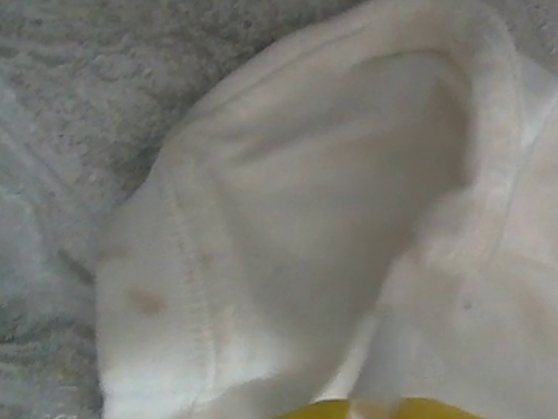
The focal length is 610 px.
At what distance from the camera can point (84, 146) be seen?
14.5cm

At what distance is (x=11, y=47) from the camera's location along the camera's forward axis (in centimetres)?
13.9

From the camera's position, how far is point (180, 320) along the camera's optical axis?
139mm

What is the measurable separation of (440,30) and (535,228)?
0.05 m

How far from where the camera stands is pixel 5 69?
14.0 centimetres

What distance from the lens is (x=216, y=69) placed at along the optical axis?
14.2 centimetres

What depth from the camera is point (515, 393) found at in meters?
0.15

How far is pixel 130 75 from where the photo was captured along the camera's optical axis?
0.14 m

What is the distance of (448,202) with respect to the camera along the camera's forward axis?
4.88 inches

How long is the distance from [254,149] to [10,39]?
0.06 metres

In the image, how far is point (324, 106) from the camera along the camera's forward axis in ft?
0.45

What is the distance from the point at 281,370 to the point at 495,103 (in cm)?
7.5

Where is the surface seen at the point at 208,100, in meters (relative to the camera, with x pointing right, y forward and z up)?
(-0.015, 0.140, 0.024)

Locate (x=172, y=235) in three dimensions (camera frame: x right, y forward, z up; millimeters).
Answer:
(-23, 139, -6)

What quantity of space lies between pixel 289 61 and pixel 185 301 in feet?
0.19

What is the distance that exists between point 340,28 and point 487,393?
0.308ft

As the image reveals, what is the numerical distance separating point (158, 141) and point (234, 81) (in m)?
0.02

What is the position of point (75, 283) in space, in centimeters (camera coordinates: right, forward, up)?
(-4.8, 15.3, -1.8)
